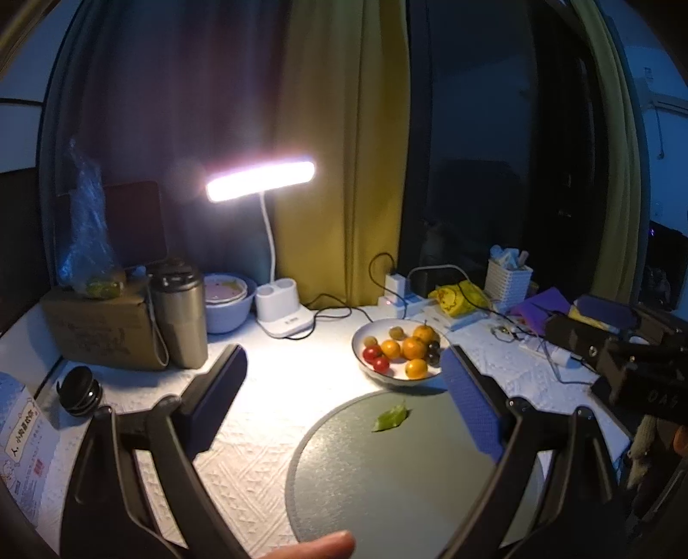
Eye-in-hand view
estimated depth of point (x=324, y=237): 51.8 cm.
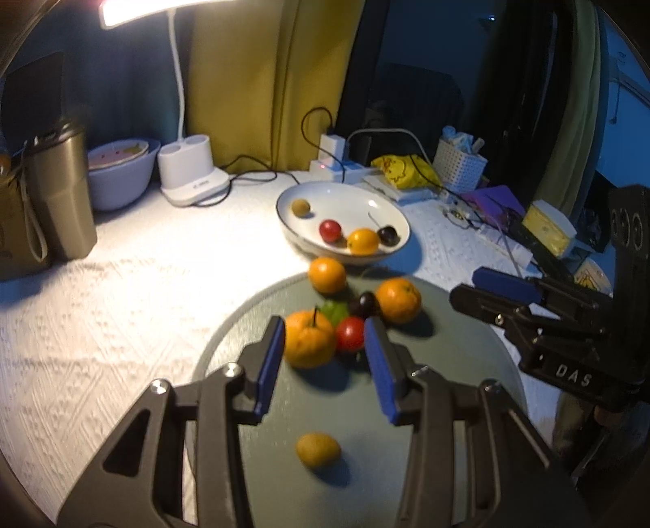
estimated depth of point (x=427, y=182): 44.8 cm.
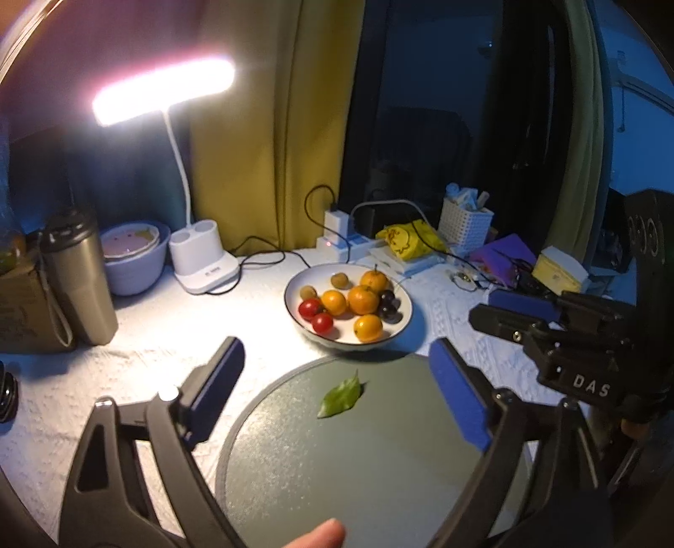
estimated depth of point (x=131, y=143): 28.8 cm.
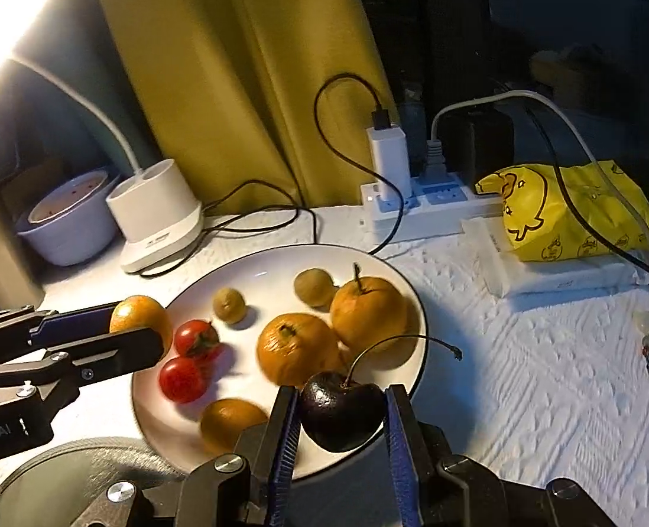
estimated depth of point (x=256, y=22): 26.1 cm.
